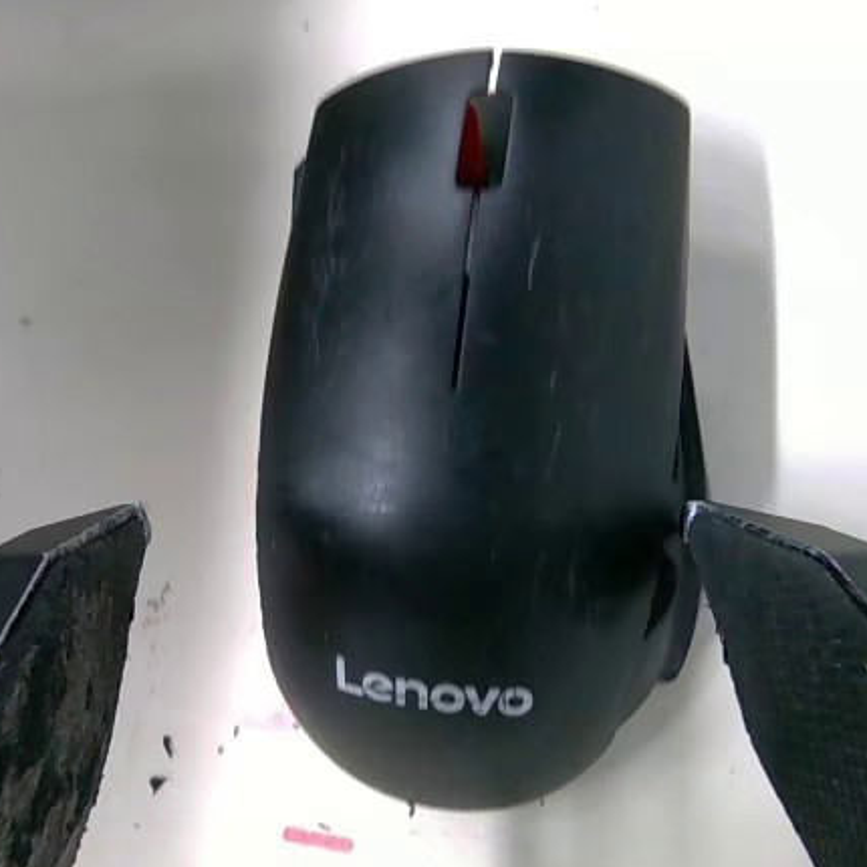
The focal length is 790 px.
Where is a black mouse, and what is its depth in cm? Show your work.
Location: (482, 458)
Opposite edges: (467, 808), (498, 64)
Apparent span = sqrt((498 - 467)^2 + (808 - 64)^2) = 745 px
True span: about 10.5 cm
Distance = focal length * true span / apparent span = 790 * 10.5 / 745 = 11.1 cm
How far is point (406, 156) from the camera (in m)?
0.114
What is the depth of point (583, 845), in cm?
12.8
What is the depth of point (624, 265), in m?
0.110
